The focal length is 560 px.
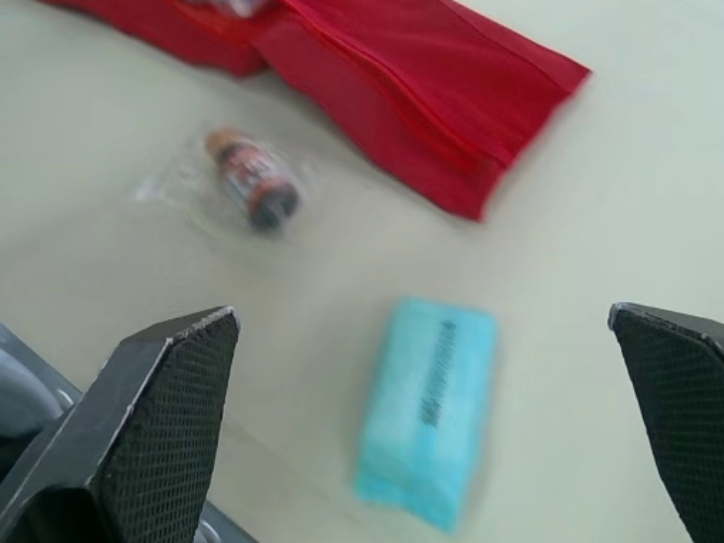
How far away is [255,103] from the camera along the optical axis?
0.344 m

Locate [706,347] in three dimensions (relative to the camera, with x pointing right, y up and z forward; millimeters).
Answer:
(47, -10, 74)

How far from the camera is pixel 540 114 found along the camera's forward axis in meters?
0.358

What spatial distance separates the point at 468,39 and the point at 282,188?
0.200 m

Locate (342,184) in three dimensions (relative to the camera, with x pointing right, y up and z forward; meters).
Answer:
(-0.011, 0.048, 0.309)

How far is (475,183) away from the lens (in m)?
0.313

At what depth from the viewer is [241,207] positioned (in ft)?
0.943

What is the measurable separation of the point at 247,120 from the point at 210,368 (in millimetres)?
270

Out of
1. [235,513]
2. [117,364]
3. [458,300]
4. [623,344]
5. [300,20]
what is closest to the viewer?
[117,364]

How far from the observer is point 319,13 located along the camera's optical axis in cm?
39.3

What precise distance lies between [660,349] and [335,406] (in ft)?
0.532

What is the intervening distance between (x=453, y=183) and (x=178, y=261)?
0.152 metres

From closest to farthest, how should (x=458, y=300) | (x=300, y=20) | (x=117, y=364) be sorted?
(x=117, y=364) < (x=458, y=300) < (x=300, y=20)

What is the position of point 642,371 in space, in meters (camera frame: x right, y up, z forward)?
(0.047, -0.017, 0.092)

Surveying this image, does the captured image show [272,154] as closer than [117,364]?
No

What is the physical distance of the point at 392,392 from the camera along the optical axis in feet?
0.708

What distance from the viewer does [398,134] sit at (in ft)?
1.075

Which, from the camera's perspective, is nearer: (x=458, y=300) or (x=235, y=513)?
(x=235, y=513)

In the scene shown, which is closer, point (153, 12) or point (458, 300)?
point (458, 300)

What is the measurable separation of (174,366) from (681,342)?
72 millimetres

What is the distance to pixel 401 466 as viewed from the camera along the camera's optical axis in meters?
0.206

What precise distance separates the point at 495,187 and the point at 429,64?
0.358ft

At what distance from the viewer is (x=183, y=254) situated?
0.270m
